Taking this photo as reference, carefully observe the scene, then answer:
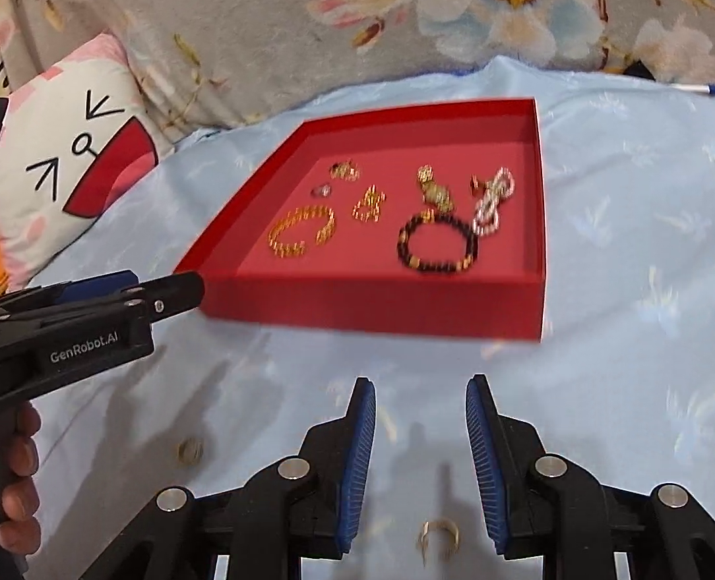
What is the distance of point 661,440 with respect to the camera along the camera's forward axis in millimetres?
141

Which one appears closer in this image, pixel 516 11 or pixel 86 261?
pixel 516 11

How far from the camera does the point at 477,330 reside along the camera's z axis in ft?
0.692

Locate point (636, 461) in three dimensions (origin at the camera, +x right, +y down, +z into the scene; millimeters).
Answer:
(122, 79, 140)

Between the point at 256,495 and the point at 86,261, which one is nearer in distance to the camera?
the point at 256,495

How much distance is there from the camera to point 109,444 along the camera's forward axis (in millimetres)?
234

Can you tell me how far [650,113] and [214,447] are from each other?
0.461m

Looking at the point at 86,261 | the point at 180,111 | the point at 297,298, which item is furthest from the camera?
the point at 180,111

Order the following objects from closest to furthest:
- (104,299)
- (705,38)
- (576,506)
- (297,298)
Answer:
1. (576,506)
2. (104,299)
3. (297,298)
4. (705,38)

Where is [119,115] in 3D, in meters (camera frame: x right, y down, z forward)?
(-0.398, -0.276, 0.540)

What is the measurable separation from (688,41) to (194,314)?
1.972 ft

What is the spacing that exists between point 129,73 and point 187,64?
0.158m

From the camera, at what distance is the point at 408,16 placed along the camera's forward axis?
0.421 m

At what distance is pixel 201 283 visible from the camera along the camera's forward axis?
0.197 meters

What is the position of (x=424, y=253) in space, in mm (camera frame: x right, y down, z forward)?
(46, -26, 282)

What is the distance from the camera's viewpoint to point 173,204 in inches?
18.47

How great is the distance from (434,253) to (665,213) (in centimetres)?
18.6

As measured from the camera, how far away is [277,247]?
12.96 inches

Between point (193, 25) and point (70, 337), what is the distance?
0.574 meters

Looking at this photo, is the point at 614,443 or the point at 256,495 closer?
the point at 256,495

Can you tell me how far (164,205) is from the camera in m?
0.479

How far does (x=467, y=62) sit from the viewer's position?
1.491 ft

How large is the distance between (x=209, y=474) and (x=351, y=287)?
0.433ft
